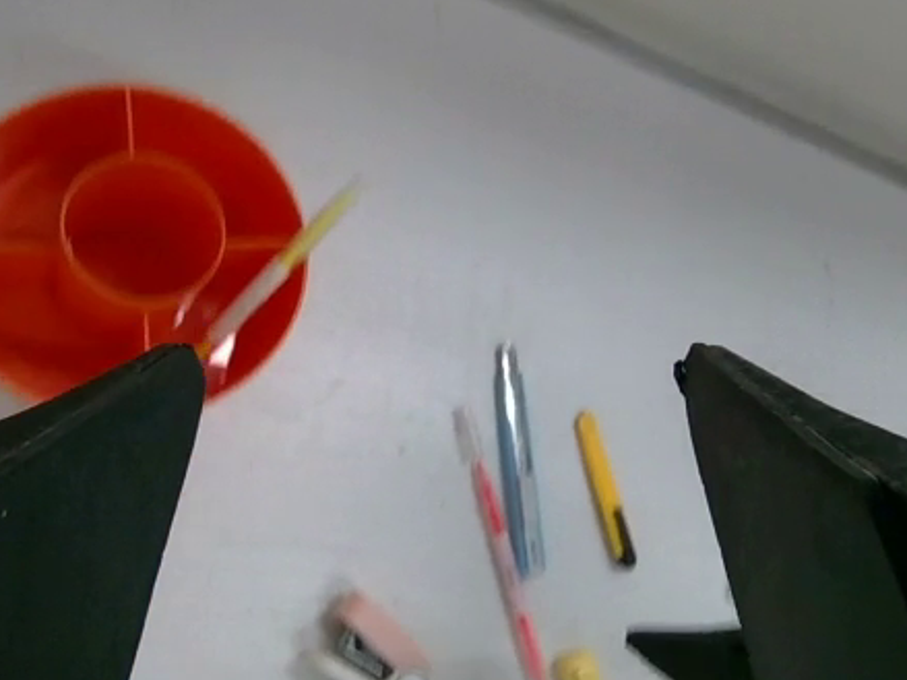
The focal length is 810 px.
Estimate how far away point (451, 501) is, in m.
0.48
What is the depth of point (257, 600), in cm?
41.5
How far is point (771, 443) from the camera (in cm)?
10.8
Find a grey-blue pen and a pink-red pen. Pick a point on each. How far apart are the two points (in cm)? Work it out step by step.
Grey-blue pen: pixel (511, 399), depth ≈ 51.2 cm
Pink-red pen: pixel (470, 441), depth ≈ 49.6 cm
Gap in the image plane ≈ 3.5 cm
Depth gap = 51.2 - 49.6 = 1.6 cm
Total distance = √(gap in the image plane² + depth gap²) = √(3.5² + 1.6²) = 3.8 cm
